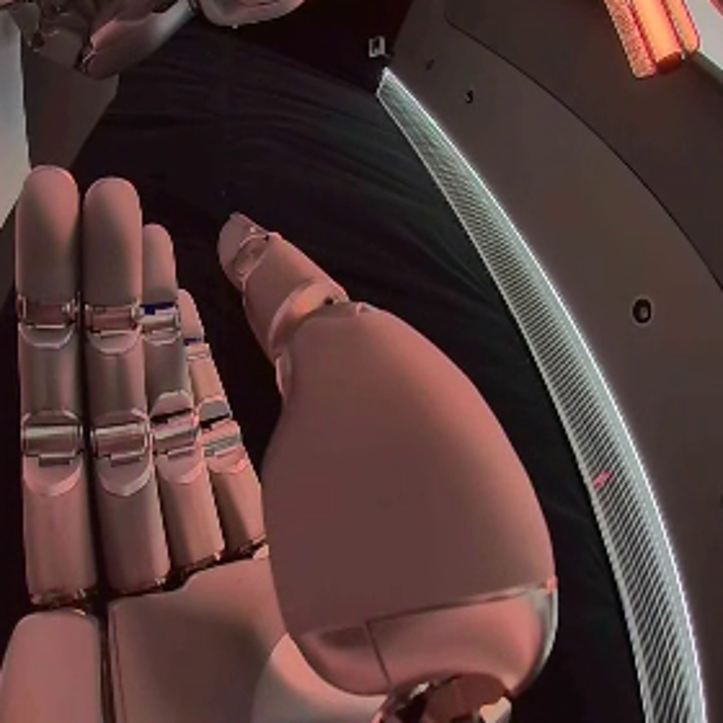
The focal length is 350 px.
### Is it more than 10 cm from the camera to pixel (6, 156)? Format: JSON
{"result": true}

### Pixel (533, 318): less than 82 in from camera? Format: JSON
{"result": true}

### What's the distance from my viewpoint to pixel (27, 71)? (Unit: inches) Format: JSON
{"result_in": 7.6}

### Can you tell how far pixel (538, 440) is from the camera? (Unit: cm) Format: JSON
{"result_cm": 91.8}

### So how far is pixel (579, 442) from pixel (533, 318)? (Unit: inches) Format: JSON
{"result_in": 13.8}

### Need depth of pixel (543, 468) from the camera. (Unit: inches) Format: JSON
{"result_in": 34.5}

